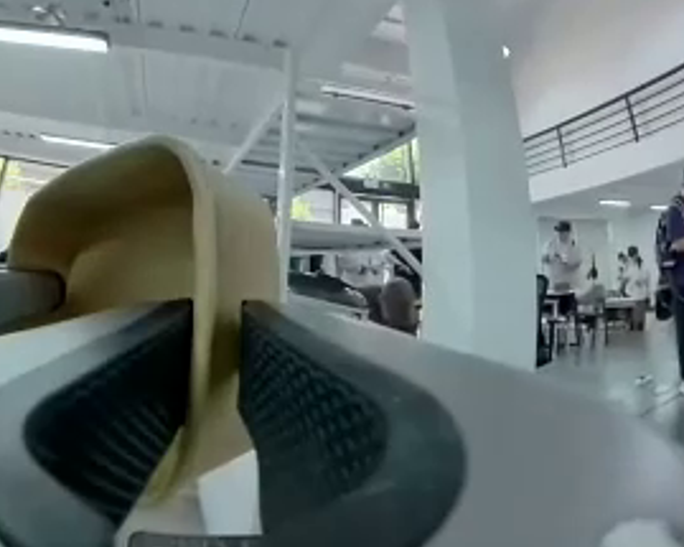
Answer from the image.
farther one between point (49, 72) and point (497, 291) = Point (49, 72).
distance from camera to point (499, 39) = 1150 millimeters.
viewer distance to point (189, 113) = 3660 millimeters.
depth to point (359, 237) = 1411 millimeters.
